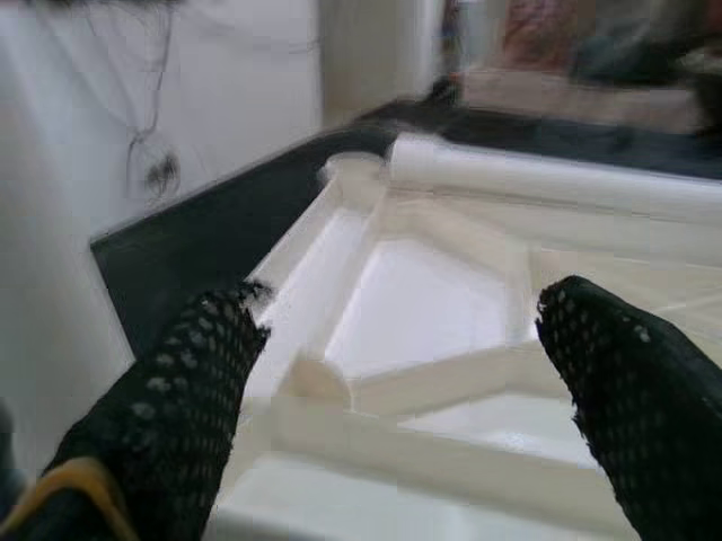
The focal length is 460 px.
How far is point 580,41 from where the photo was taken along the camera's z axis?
3.004 ft

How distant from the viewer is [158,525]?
61mm

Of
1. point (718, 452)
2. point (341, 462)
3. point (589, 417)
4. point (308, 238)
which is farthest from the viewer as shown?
point (308, 238)

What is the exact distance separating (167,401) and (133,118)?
927mm

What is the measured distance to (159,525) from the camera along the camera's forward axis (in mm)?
61

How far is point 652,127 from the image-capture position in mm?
872

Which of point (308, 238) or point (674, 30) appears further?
point (674, 30)

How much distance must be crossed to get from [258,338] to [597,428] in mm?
67

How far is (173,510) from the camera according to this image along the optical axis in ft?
0.206

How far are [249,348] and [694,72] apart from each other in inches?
41.36

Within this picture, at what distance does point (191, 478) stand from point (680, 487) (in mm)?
69

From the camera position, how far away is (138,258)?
0.403 metres

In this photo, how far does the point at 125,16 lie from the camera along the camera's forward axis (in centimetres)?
78.5

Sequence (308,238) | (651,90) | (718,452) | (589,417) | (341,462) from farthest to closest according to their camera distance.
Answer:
(651,90), (308,238), (341,462), (589,417), (718,452)

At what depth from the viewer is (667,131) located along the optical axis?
853 millimetres

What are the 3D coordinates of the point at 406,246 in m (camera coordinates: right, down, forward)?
(0.037, -0.017, 0.376)

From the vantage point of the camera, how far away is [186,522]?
6.5cm

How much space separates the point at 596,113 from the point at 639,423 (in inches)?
39.77

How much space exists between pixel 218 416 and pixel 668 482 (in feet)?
0.222

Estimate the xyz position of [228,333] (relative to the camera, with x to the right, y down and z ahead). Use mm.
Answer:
(-24, 12, 82)

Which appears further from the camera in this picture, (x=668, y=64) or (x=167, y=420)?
(x=668, y=64)

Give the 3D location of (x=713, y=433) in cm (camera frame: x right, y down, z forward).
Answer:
(4.6, 2.2, 5.9)
